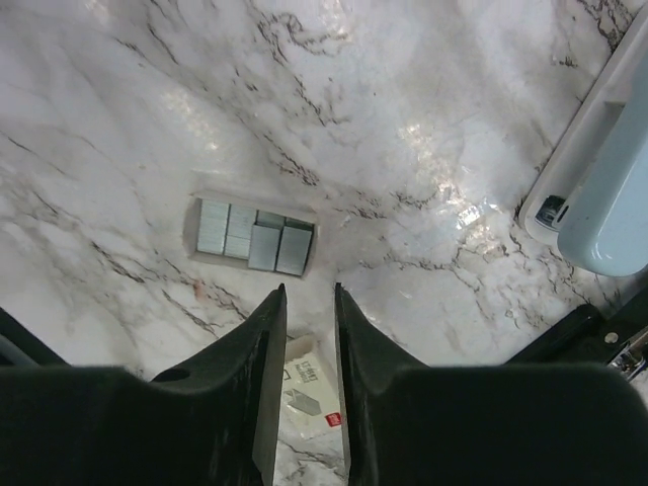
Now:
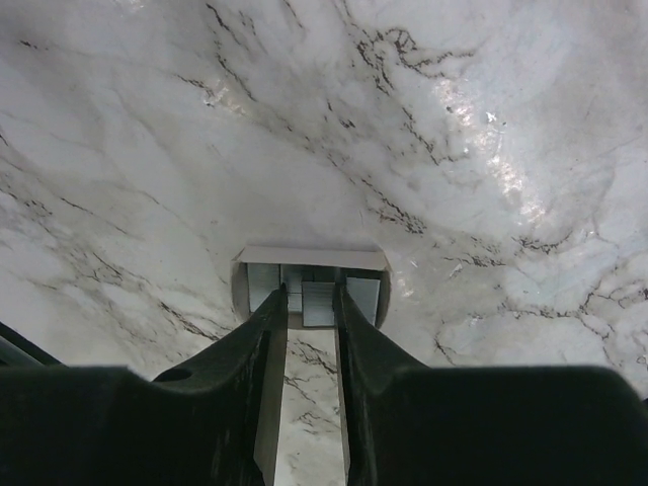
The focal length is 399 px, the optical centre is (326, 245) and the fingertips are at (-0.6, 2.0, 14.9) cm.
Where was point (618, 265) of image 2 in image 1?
[478, 222]
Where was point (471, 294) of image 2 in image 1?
[360, 244]
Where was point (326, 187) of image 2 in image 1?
[235, 141]
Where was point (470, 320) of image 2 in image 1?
[361, 269]
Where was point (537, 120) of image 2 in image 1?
[399, 93]
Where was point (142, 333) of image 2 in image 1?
[73, 273]
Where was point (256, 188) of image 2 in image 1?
[179, 139]
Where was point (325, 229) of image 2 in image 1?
[235, 177]
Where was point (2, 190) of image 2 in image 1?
out of view
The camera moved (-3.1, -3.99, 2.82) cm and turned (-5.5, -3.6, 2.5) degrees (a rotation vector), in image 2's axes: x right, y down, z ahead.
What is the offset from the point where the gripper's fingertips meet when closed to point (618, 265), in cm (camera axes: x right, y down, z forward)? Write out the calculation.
Match in image 1: (478, 222)
Lens distortion: small
Without the rotation = (478, 222) rotated by (5.5, 3.6, -2.5) degrees = (507, 175)
Disparity in x = 507 - 618 = -111 px
Pixels from centre = 507 - 326 = 181 px
Depth = (focal length × move right - pixels from centre × move ahead) / disparity = (399 × (-3.1) - 181 × 2.82) / (-111) = (-1236.9 - 510.42) / (-111) = -1747.32 / (-111) = 15.7 cm
Right of the camera = (x - centre x) × depth / focal length = (618 - 326) × 15.7 / 399 = 11.5 cm
Down from the camera = (y - centre y) × depth / focal length = (265 - 245) × 15.7 / 399 = 0.8 cm
From the fingertips = (right, down, depth) - fingertips = (11.5, 0.8, 15.7) - (-0.6, 2.0, 14.9) = (12.1, -1.2, 0.8) cm
Between the fingers? no
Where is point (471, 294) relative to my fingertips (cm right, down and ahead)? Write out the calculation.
Match in image 1: (360, 244)
Lens distortion: small
Without the rotation = (360, 244) rotated by (5.5, 3.6, -2.5) degrees = (385, 203)
Disparity in y = 203 - 294 = -91 px
Pixels from centre = 203 - 245 = -42 px
Depth = (focal length × move down - pixels from centre × move ahead) / disparity = (399 × (-3.99) - (-42) × 2.82) / (-91) = (-1592.01 - (-118.44)) / (-91) = -1473.57 / (-91) = 16.2 cm
Right of the camera = (x - centre x) × depth / focal length = (471 - 326) × 16.2 / 399 = 5.9 cm
Down from the camera = (y - centre y) × depth / focal length = (294 - 245) × 16.2 / 399 = 2.0 cm
From the fingertips = (right, down, depth) - fingertips = (5.9, 2.0, 16.2) - (-0.6, 2.0, 14.9) = (6.5, 0.0, 1.3) cm
Between the fingers? no
